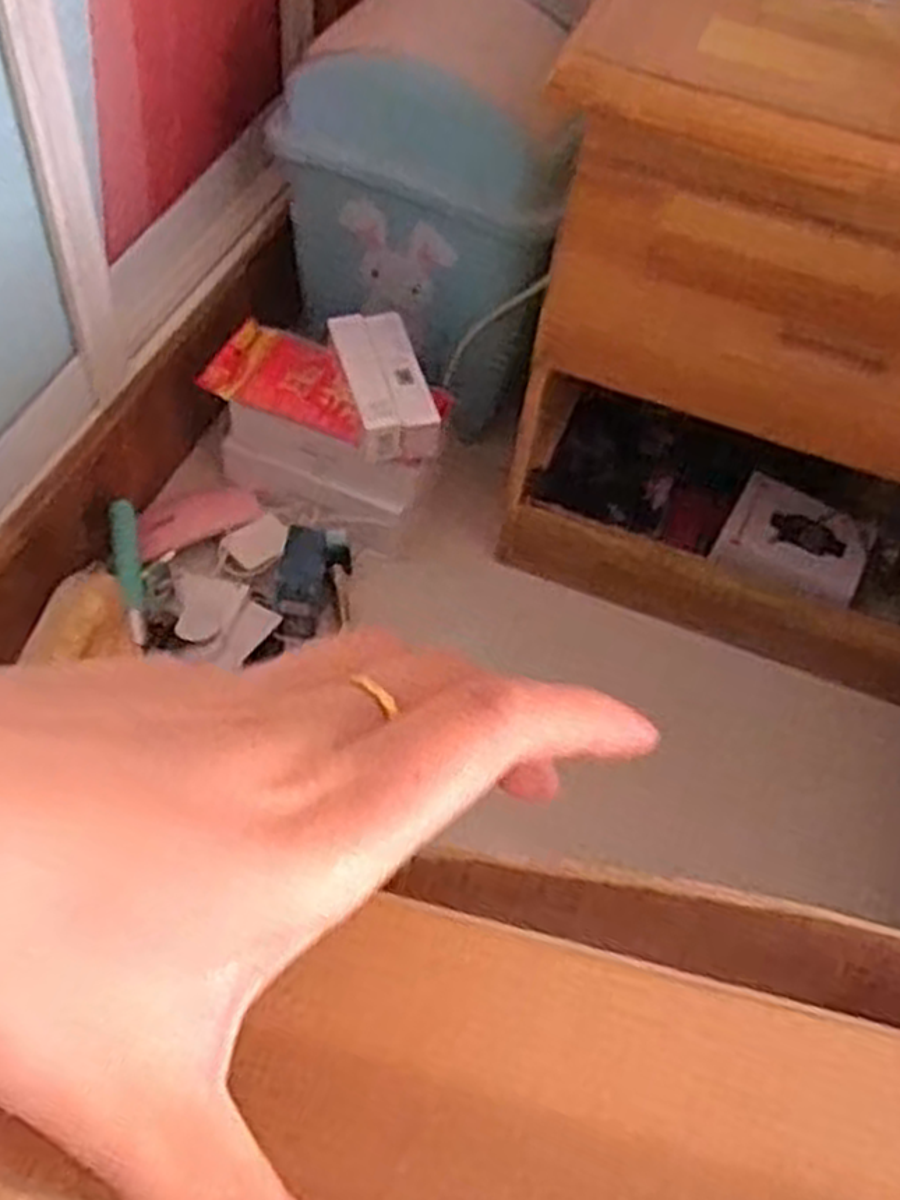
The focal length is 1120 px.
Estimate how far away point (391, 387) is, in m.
0.921
